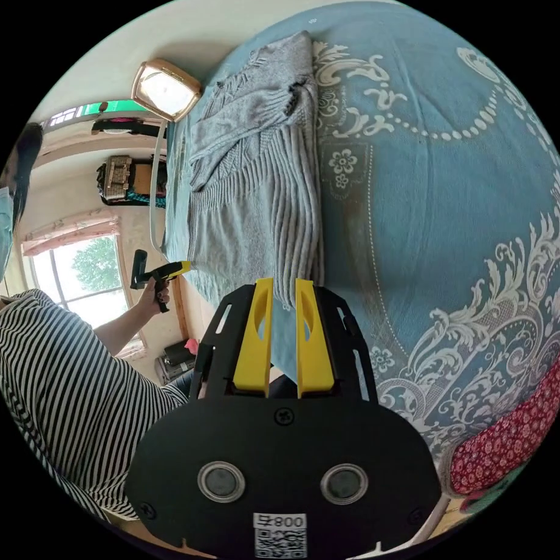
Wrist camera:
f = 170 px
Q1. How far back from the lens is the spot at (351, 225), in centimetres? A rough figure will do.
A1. 20 centimetres

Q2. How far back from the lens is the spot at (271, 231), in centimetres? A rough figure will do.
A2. 28 centimetres

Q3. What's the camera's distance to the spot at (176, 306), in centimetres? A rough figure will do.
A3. 335 centimetres

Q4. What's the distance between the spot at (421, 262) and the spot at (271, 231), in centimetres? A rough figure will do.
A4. 22 centimetres

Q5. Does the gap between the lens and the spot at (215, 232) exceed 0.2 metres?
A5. yes

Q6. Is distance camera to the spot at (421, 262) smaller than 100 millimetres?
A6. no

